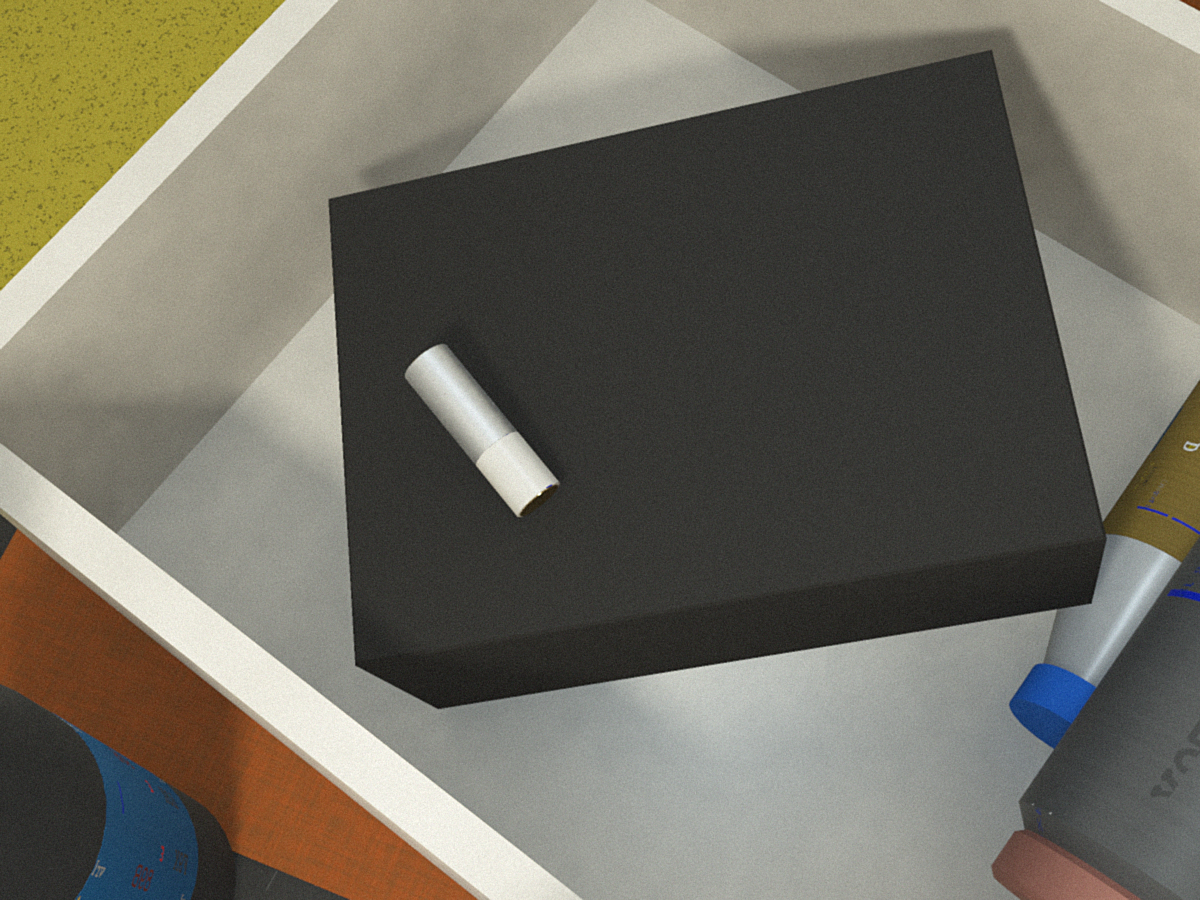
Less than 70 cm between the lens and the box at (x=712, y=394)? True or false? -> true
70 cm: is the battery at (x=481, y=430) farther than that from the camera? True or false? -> false
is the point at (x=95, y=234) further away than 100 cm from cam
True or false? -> false
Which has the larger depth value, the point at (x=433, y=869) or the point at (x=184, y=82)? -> The point at (x=184, y=82) is the more distant one.
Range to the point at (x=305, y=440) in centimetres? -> Approximately 52.6 cm.
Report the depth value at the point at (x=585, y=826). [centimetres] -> Looks like 47.4 cm.
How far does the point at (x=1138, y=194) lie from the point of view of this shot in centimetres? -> Close to 49.2 cm.
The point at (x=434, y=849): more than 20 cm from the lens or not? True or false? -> true
